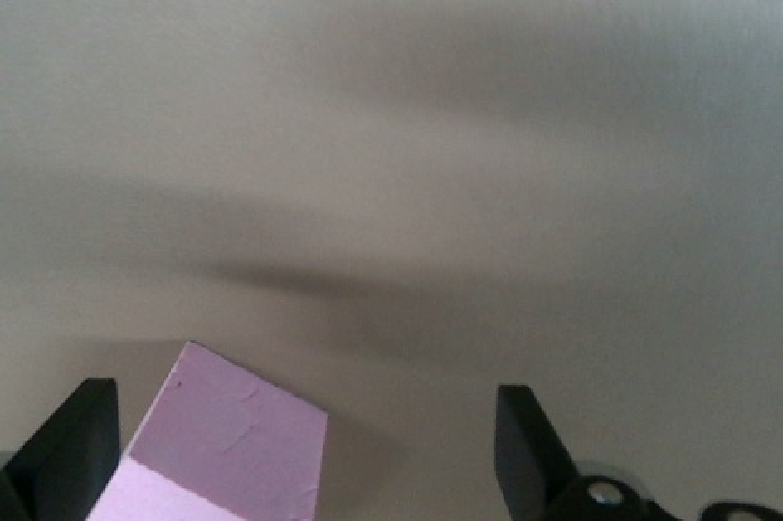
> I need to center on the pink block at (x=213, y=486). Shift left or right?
Left.
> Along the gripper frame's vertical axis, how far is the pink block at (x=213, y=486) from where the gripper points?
3.2 cm down.
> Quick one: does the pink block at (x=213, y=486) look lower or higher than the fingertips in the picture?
Lower.
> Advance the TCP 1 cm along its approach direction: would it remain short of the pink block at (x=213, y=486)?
Yes.
